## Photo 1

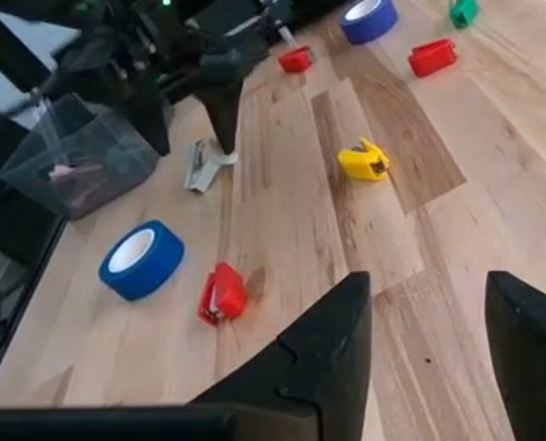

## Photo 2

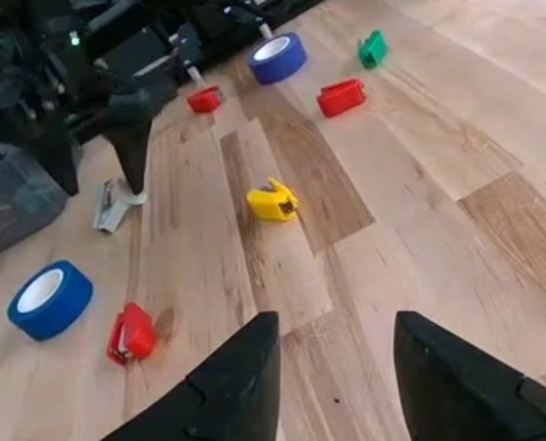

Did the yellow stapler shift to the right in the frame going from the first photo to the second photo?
no
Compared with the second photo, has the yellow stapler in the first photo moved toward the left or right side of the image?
right
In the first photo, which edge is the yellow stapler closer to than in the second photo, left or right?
right
